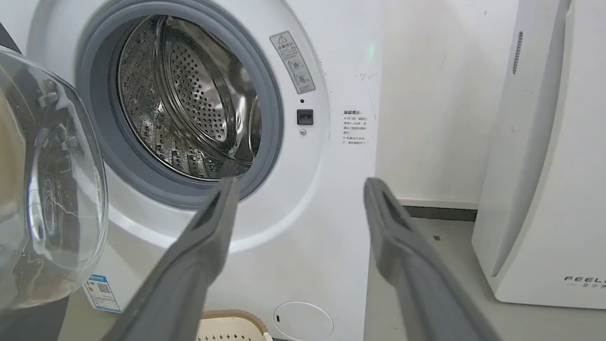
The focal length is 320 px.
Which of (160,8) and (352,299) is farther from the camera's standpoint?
(352,299)

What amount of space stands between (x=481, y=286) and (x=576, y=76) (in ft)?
1.70

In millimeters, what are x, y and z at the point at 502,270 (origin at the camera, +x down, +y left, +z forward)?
(217, -432, 688)

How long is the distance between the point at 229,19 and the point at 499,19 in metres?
0.68

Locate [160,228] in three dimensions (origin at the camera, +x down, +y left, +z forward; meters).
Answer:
(0.107, 0.263, 0.574)

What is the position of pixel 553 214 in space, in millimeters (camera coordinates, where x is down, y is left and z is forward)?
(81, -456, 578)

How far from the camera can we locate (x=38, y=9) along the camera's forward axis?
428 mm

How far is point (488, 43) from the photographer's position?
0.78 m

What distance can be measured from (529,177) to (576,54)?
234mm

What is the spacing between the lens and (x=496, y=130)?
706 millimetres

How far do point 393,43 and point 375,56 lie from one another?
0.50 meters

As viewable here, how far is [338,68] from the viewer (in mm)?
385

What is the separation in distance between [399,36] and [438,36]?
94 millimetres

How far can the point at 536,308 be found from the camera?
2.294ft

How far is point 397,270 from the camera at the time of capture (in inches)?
3.27

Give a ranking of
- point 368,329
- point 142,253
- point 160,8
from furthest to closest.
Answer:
point 368,329
point 142,253
point 160,8

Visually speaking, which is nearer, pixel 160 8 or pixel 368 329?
pixel 160 8

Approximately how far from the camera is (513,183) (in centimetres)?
62.8

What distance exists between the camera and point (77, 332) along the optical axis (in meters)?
0.68

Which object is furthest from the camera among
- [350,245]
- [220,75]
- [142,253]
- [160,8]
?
[220,75]

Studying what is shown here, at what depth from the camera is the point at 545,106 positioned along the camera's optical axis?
1.758 feet

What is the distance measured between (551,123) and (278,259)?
52.2cm

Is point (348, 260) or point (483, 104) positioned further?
point (483, 104)
